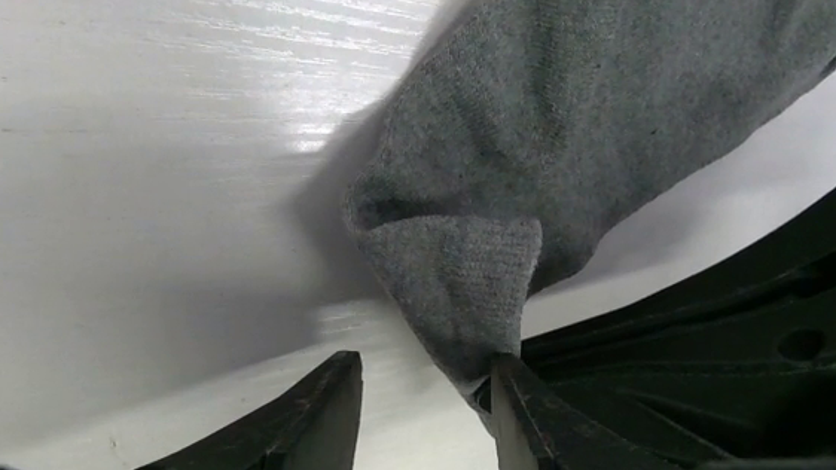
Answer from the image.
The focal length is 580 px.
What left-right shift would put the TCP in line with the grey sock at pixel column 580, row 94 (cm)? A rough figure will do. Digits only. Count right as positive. 4
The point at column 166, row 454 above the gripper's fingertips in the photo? no
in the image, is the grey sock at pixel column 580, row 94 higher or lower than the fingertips higher
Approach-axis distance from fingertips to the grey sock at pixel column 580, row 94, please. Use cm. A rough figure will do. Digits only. 5
